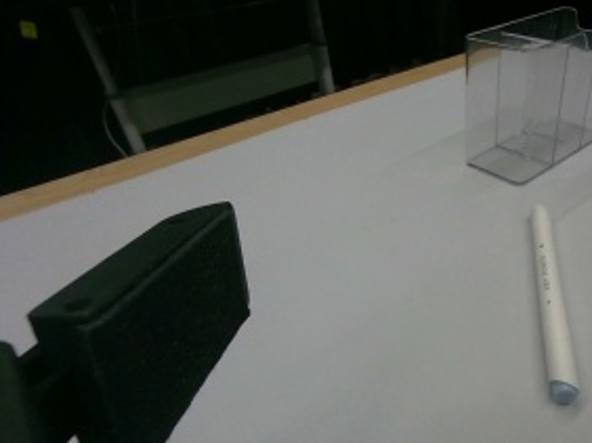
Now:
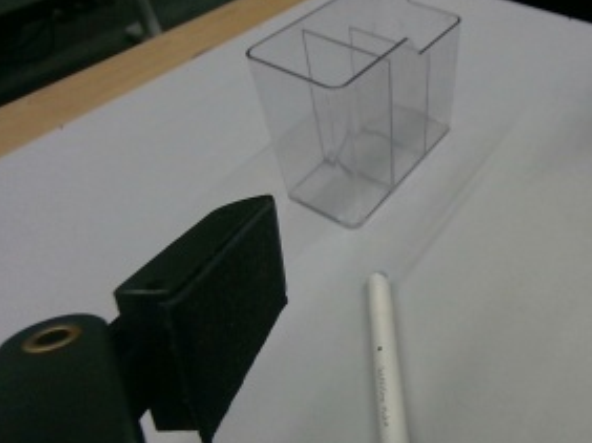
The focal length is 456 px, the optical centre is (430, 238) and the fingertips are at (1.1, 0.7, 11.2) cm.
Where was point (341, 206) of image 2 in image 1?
[509, 171]
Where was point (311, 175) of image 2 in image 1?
[487, 152]
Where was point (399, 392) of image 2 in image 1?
[557, 274]
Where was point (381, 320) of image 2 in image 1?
[542, 229]
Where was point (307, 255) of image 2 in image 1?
[480, 198]
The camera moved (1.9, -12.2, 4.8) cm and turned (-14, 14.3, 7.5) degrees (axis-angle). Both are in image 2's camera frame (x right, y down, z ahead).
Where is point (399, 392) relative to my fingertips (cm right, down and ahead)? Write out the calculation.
In image 1: (557, 274)
Lens distortion: small
With the camera's turn undone = (557, 274) rotated by (14, -14.3, -7.5) degrees = (437, 153)
Shift in y = 153 - 392 = -239 px
Pixels from centre = 153 - 238 = -85 px
Depth = (focal length · move down - pixels from centre · move ahead) / shift = (456 · (-12.2) - (-85) · 4.8) / (-239) = (-5563.2 - (-408)) / (-239) = -5155.2 / (-239) = 21.6 cm
Right of the camera = (x - centre x) · depth / focal length = (399 - 430) · 21.6 / 456 = -1.5 cm
Down from the camera = (y - centre y) · depth / focal length = (392 - 238) · 21.6 / 456 = 7.3 cm
Offset = (right, down, depth) - fingertips = (-1.5, 7.3, 21.6) - (1.1, 0.7, 11.2) = (-2.6, 6.6, 10.4) cm
Between the fingers? no
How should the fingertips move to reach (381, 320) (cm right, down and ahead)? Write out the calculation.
In image 1: (542, 229)
Lens distortion: small
With the camera's turn undone = (542, 229) rotated by (14, -14.3, -7.5) degrees = (418, 109)
Shift in y = 109 - 320 = -211 px
Pixels from centre = 109 - 238 = -129 px
Depth = (focal length · move down - pixels from centre · move ahead) / shift = (456 · (-12.2) - (-129) · 4.8) / (-211) = (-5563.2 - (-619.2)) / (-211) = -4944 / (-211) = 23.4 cm
Right of the camera = (x - centre x) · depth / focal length = (381 - 430) · 23.4 / 456 = -2.5 cm
Down from the camera = (y - centre y) · depth / focal length = (320 - 238) · 23.4 / 456 = 4.2 cm
Offset = (right, down, depth) - fingertips = (-2.5, 4.2, 23.4) - (1.1, 0.7, 11.2) = (-3.6, 3.5, 12.2) cm
Between the fingers? no
